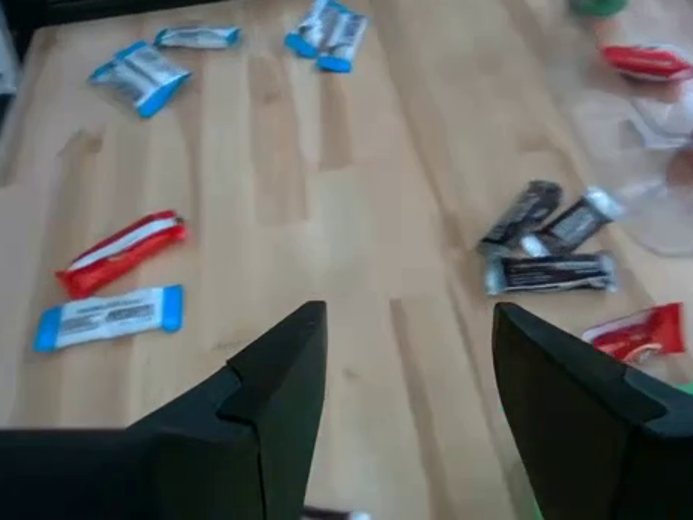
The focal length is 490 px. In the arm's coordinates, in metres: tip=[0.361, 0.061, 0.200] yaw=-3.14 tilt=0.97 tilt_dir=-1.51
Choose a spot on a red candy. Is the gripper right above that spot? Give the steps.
Red candy: pixel (139, 242)
Spot straight below the gripper: (426, 486)
Error right in the image ≈ -0.203 m
Error up in the image ≈ 0.159 m
Image right, in the arm's axes = (cos(yaw), sin(yaw)) = (cos(-3.14), sin(-3.14)) = (-1.000, -0.002)
Image up, in the arm's axes = (-sin(yaw), cos(yaw)) = (0.002, -1.000)
Move = error right × image right + error up × image up = -0.203 × (-1.000, -0.002) + 0.159 × (0.002, -1.000) = (0.203, -0.159) m
New position = tip + move = (0.361, 0.061) + (0.203, -0.159) = (0.564, -0.098) m
Length of the move = √(0.203² + (-0.159)²) = 0.258 m
Lined up (within 0.02 m)? 0.258 ≥ 0.02, so no
